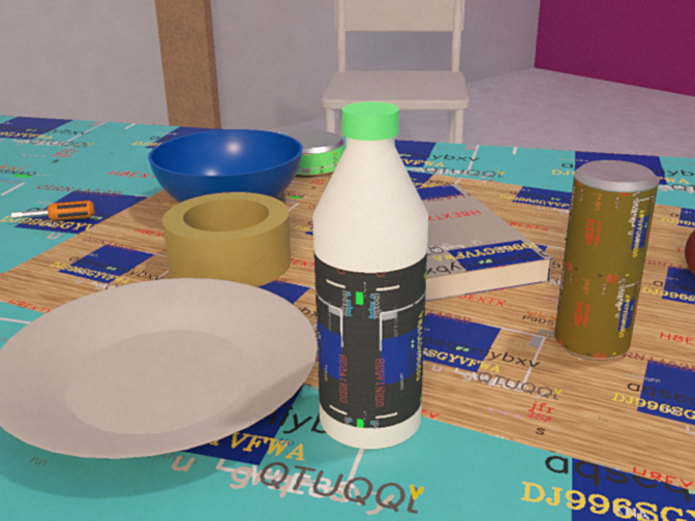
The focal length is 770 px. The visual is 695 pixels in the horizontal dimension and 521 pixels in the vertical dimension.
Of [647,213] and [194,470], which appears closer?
[194,470]

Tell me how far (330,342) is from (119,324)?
21.6 centimetres

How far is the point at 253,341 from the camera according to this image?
561mm

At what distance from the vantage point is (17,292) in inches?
25.65

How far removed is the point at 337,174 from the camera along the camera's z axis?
1.359 ft

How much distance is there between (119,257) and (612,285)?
0.437m

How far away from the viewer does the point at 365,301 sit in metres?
0.419

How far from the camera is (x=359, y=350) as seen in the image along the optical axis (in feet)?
1.424

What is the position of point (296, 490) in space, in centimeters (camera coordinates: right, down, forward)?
(-2.9, 13.0, 43.3)

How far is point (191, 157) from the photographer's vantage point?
2.830 ft

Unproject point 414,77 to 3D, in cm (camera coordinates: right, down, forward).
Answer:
(21.8, -60.1, 251.0)

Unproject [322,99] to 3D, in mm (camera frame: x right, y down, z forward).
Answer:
(-75, -478, 2273)

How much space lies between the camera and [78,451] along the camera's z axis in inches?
16.82

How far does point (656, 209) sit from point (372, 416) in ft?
1.593

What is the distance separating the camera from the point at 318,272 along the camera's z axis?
434 mm

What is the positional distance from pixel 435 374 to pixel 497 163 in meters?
0.471

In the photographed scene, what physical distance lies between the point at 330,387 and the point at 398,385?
4.1cm

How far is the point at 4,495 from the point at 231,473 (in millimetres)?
128

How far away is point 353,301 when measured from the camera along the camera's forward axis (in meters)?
0.421
